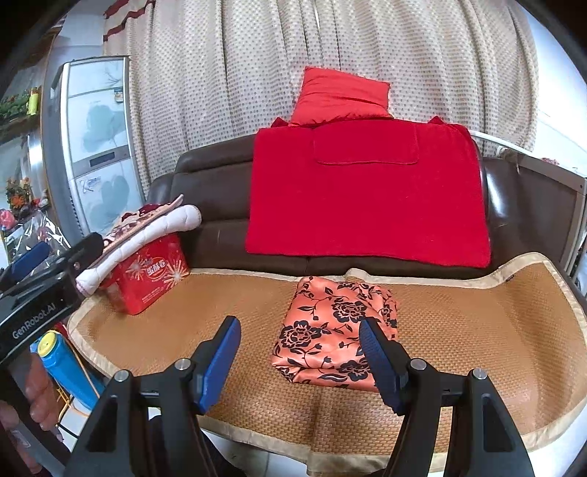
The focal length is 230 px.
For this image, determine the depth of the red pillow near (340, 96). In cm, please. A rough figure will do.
Around 76 centimetres

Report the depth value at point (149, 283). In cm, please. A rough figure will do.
Around 63 centimetres

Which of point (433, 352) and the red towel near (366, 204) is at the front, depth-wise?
Point (433, 352)

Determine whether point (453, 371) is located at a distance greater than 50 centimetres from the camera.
No

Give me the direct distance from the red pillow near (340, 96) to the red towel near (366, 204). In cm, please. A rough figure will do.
Around 51 centimetres

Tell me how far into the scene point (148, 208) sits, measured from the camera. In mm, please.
Around 812 millimetres

